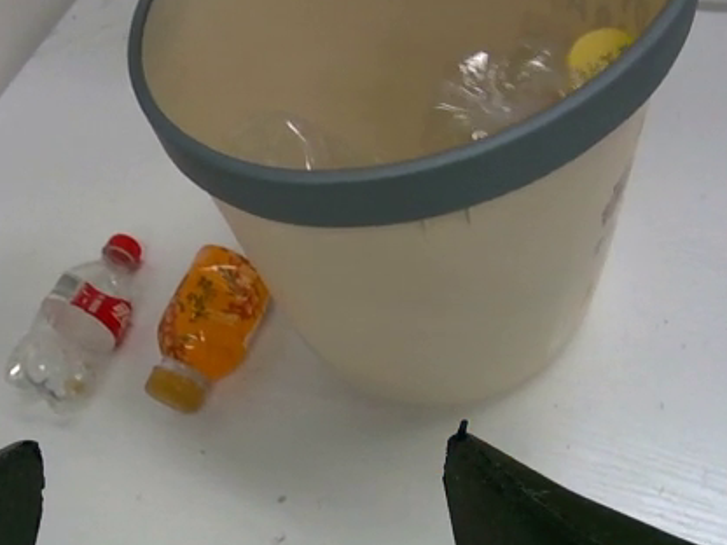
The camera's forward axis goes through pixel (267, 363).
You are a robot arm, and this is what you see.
What is the vector from the point where the gripper's fingertips close together to the bottle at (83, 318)? Camera axes: x right, y down, z forward. Unit: centimeters.
(-13.3, -5.3, 37.0)
